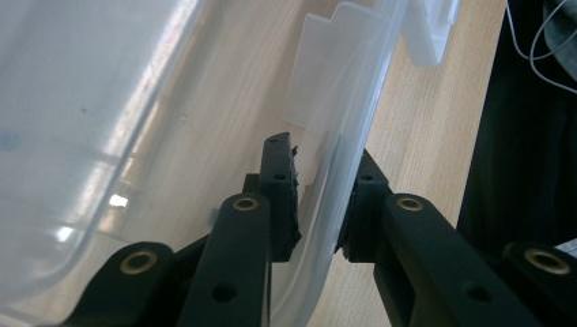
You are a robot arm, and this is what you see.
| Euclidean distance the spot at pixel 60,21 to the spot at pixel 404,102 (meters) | 0.209 |
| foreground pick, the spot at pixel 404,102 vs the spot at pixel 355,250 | spot at pixel 355,250 |
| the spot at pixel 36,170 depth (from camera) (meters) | 0.155 |
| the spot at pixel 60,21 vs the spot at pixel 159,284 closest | spot at pixel 159,284 |
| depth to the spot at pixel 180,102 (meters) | 0.168 |
